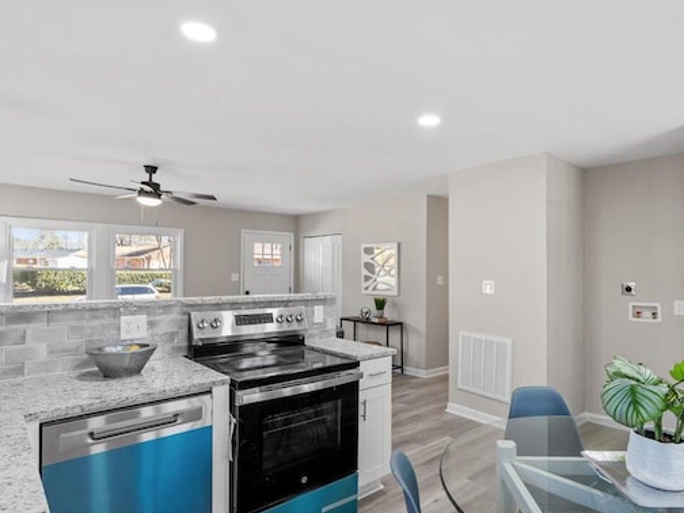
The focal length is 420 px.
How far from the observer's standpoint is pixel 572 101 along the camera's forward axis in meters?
2.51

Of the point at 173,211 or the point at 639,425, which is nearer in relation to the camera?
the point at 639,425

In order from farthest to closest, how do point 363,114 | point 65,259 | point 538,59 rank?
point 65,259 > point 363,114 > point 538,59

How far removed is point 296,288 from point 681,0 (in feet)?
23.1

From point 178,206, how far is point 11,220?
1991 millimetres

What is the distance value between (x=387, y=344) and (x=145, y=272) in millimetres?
3719

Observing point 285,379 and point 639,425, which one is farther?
point 285,379

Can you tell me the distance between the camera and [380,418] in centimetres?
260

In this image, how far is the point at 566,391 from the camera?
3641 millimetres

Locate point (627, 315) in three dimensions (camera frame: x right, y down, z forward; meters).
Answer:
(2.62, 0.54, 3.68)

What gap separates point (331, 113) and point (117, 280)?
189 inches

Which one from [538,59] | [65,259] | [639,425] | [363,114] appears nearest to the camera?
[639,425]

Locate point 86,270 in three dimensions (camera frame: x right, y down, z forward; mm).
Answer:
(-3468, 204, 6087)

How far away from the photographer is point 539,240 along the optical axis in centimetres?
349

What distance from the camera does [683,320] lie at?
3356mm

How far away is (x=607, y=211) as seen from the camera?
386cm

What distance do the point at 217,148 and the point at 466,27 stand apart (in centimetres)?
252

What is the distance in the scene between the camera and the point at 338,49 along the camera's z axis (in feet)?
6.73

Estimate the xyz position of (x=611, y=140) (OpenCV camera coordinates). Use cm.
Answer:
(210, -90, 318)

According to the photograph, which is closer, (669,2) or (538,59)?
(669,2)

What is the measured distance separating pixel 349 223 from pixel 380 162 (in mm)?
2879

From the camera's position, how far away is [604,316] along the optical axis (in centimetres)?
383

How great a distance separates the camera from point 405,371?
5772mm
